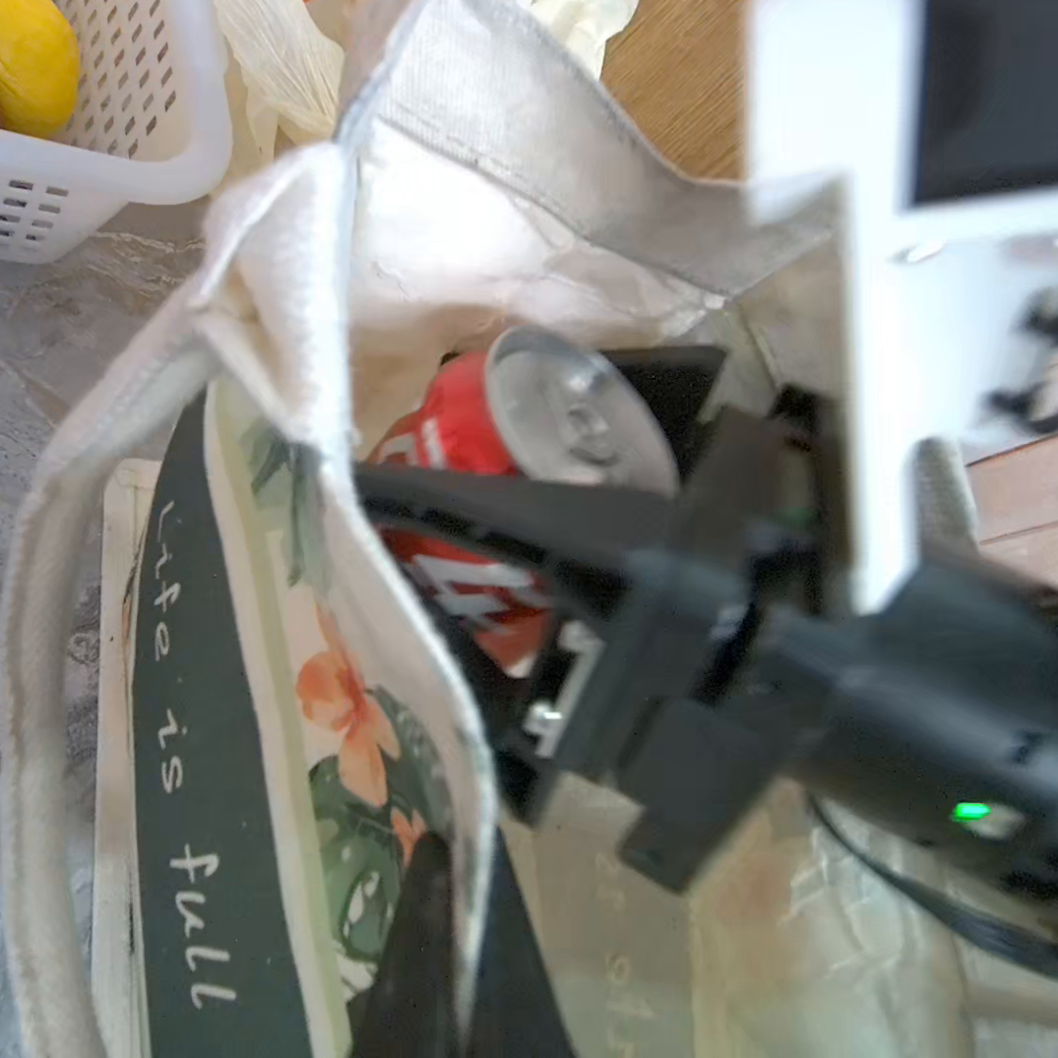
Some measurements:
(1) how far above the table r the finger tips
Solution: 0.206 meters
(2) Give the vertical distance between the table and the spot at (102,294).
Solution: 0.000 meters
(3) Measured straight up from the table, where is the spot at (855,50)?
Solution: 0.278 meters
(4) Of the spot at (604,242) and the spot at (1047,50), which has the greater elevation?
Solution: The spot at (1047,50)
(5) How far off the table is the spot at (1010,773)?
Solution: 0.252 meters
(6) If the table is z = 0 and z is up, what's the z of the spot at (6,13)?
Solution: 0.062 meters
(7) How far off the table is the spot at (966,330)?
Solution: 0.272 meters
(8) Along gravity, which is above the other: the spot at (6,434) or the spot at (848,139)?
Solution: The spot at (848,139)
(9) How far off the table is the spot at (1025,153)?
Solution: 0.287 meters
